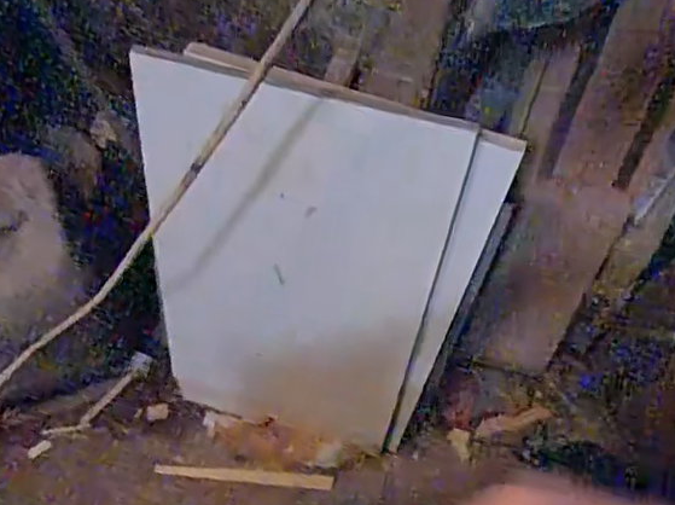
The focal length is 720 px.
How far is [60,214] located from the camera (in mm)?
978

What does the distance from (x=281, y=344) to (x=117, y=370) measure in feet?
1.153

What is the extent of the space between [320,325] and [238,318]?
0.114 metres

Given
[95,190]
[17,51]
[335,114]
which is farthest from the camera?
[95,190]

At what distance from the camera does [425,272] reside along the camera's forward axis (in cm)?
92.4

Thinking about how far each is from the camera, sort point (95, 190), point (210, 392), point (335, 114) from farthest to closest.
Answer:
point (210, 392) > point (95, 190) > point (335, 114)

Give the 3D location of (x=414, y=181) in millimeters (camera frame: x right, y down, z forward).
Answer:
(86, -79, 807)

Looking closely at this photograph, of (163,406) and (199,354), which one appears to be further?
(163,406)

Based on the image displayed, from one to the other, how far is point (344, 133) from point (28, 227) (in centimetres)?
48.2

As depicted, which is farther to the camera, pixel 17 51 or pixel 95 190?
pixel 95 190

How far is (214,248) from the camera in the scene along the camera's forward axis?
2.982 feet

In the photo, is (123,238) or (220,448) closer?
(123,238)

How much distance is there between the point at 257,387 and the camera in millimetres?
1119

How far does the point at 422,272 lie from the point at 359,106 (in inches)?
10.68

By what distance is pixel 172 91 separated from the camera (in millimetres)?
737

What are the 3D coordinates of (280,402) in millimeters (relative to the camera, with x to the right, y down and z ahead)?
(-90, 237, 1141)

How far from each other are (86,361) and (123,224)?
0.324m

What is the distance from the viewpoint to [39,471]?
3.797 feet

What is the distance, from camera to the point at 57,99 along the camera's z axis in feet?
2.978

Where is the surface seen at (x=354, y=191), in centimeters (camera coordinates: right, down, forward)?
(1.9, -7.0, 82.7)

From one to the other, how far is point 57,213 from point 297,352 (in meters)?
0.382

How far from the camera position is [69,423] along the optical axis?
46.79 inches

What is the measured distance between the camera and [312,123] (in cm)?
75.6
